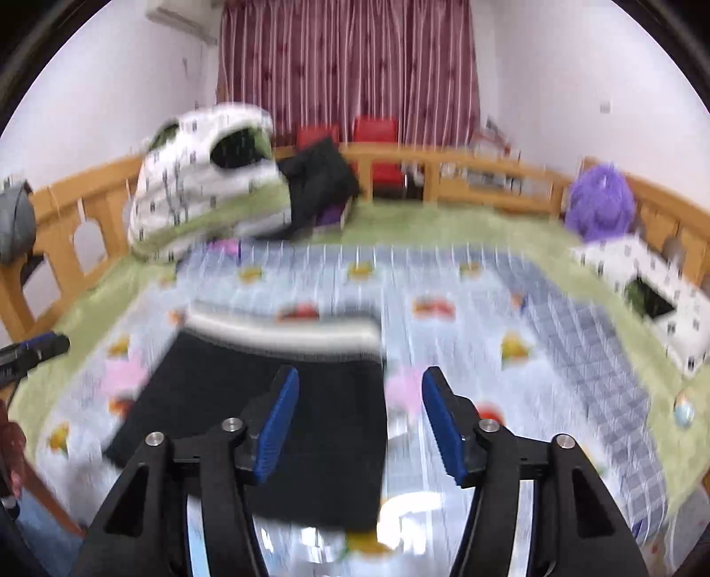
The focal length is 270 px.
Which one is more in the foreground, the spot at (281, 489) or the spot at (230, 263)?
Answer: spot at (281, 489)
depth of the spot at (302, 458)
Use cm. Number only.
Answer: 25.0
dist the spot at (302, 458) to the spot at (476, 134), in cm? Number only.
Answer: 246.3
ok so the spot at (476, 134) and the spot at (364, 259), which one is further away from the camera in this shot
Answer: spot at (476, 134)
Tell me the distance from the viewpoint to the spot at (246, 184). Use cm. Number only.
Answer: 65.9
